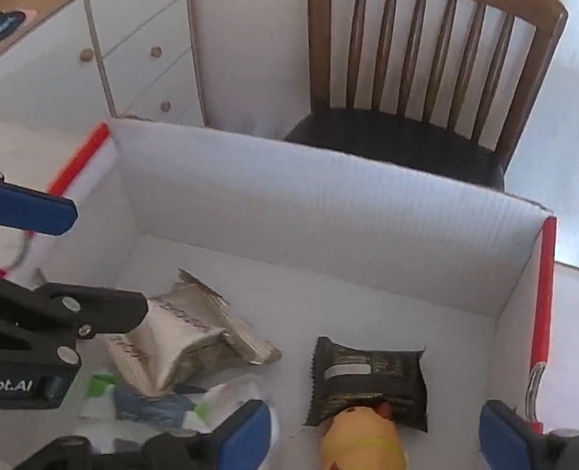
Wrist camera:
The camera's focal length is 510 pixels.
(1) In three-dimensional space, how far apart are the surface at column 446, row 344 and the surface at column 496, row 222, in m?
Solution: Somewhere around 0.095 m.
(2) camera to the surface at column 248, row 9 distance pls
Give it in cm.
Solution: About 101.3 cm from the camera.
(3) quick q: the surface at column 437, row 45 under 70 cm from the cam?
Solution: No.
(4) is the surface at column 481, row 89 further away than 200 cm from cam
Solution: No.
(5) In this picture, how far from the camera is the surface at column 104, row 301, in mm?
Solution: Roughly 179 mm.
